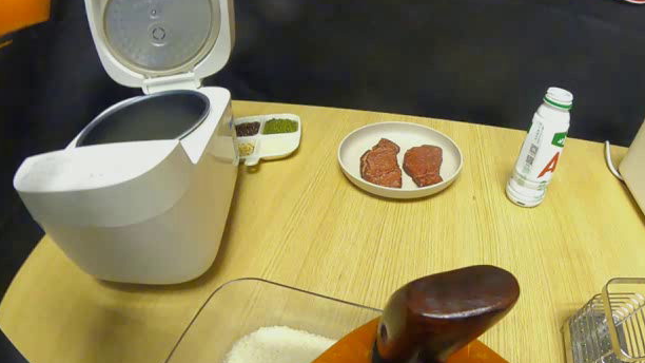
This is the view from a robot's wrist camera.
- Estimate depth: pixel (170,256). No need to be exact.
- Measured from the camera, pixel (170,256) is 0.32m away.
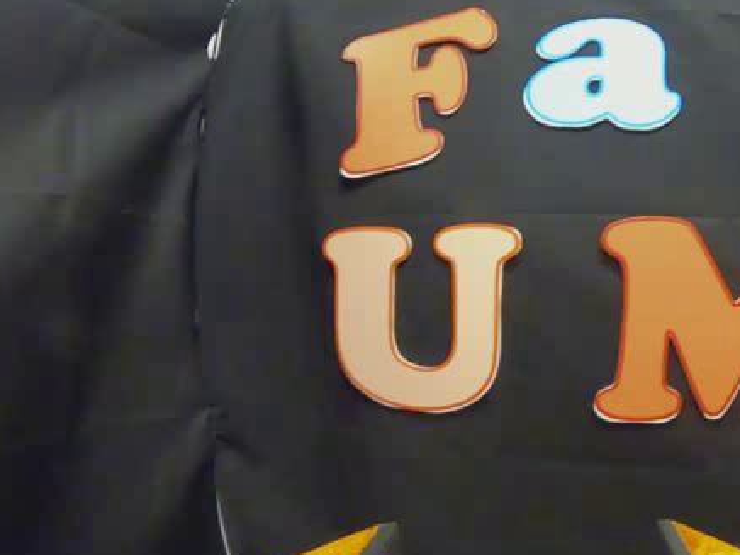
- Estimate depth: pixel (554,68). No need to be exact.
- Measured from the camera, pixel (554,68) is 0.75m away.
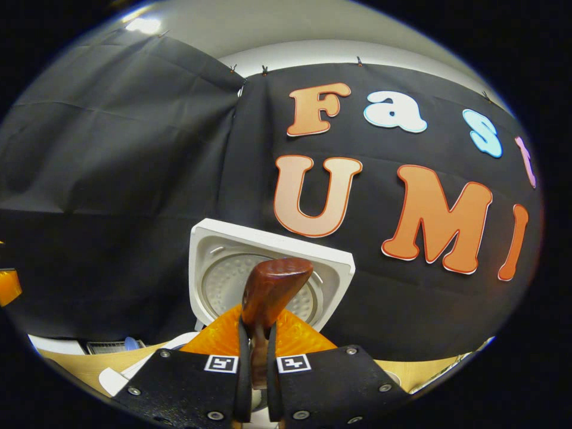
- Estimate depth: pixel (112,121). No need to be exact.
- Measured from the camera, pixel (112,121) is 0.40m away.
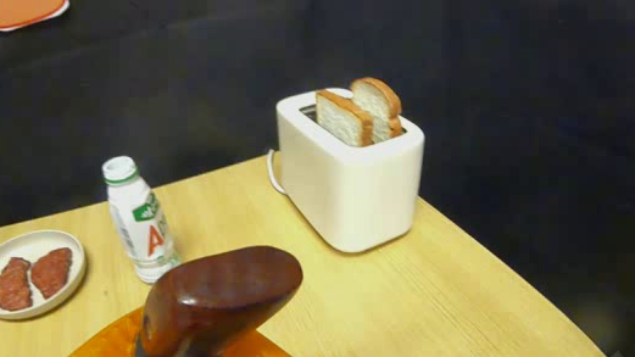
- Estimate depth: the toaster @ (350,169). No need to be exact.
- Measured from the camera, the toaster @ (350,169) is 0.41m away.
